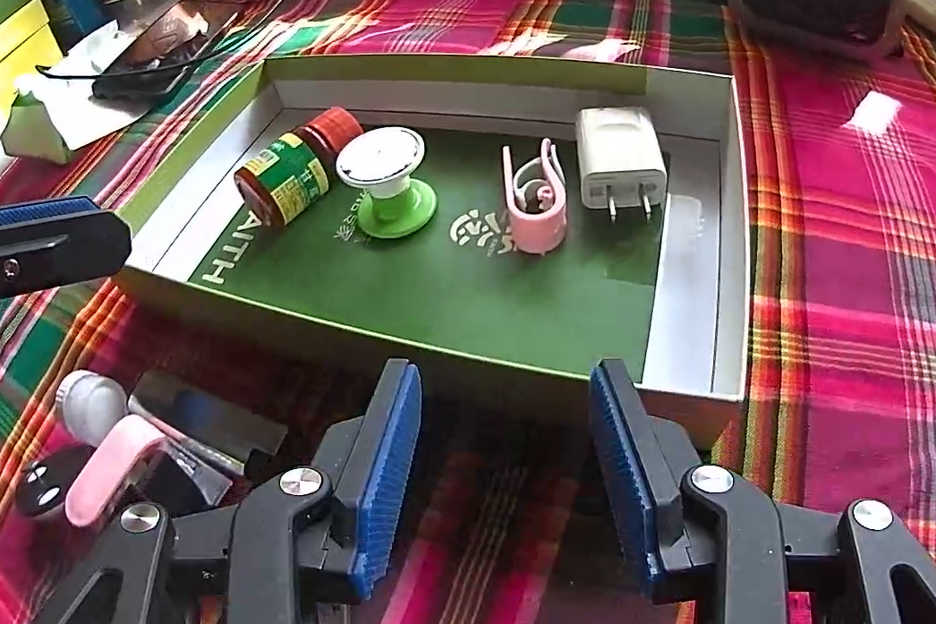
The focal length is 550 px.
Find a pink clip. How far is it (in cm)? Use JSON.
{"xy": [535, 192], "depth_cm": 21.2}
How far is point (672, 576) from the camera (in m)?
0.07
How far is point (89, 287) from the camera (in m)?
0.22
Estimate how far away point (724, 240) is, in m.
0.20
